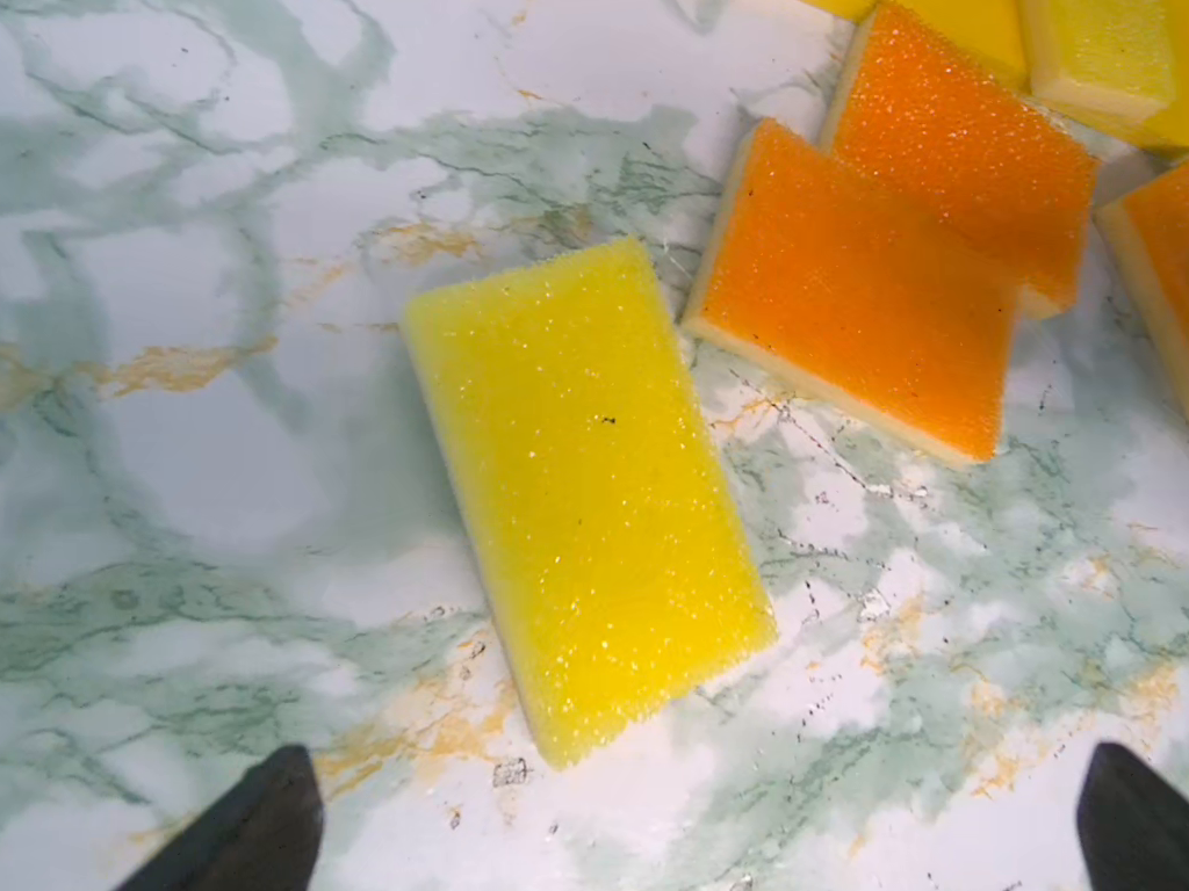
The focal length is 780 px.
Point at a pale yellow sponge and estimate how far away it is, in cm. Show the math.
Pixel: (557, 390)
Edge pixels: (470, 537), (717, 458)
Span in pixels = √((717 - 470)² + (537 - 458)²) = 259 px
True span ≈ 7.1 cm
Distance = focal length × true span / span in pixels = 780 × 7.1 / 259 = 21.4 cm
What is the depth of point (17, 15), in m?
0.196
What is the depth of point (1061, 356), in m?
0.324
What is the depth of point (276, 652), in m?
0.191
